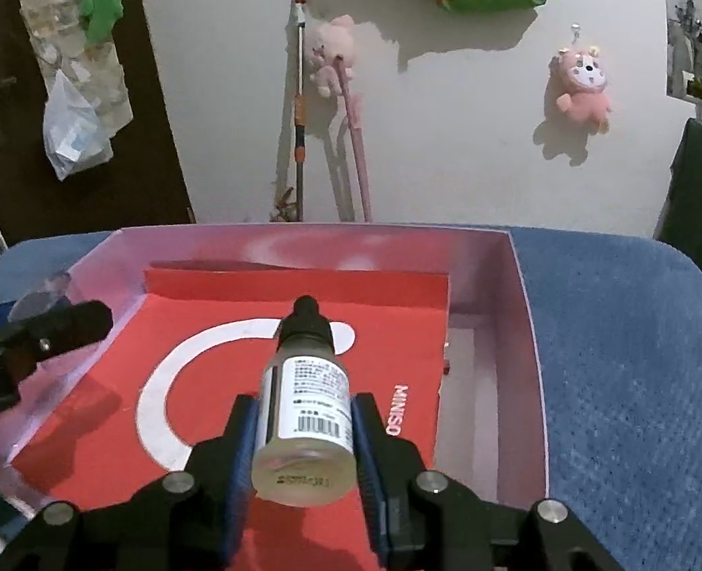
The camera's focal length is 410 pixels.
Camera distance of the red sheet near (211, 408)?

23.3 cm

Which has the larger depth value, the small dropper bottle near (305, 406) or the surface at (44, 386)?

The surface at (44, 386)

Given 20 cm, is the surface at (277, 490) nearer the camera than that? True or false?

True

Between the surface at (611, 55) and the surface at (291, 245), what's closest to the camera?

The surface at (291, 245)

